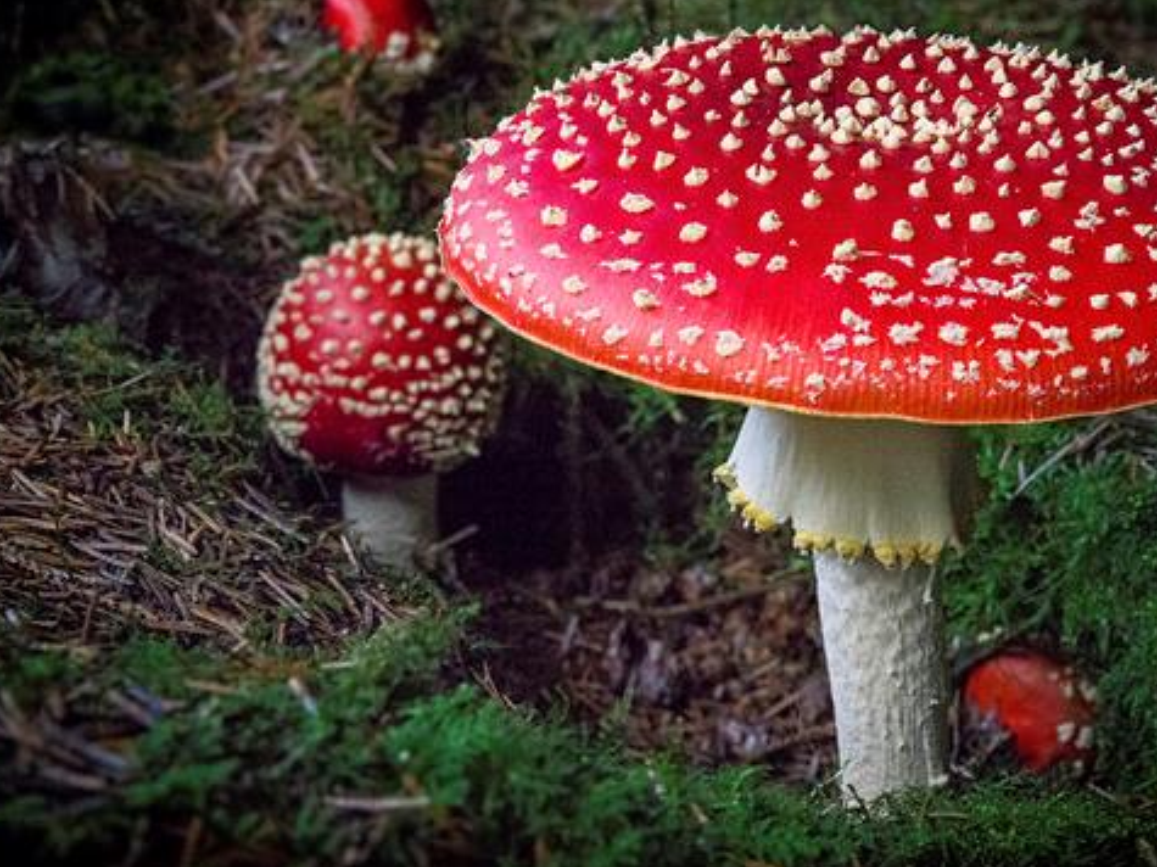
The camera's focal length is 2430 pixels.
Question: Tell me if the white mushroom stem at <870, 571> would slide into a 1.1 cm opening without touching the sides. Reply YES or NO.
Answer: NO.

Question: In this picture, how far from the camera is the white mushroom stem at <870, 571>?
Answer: 43.9 cm.

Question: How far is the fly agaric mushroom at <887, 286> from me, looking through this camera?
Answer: 36.8 cm.

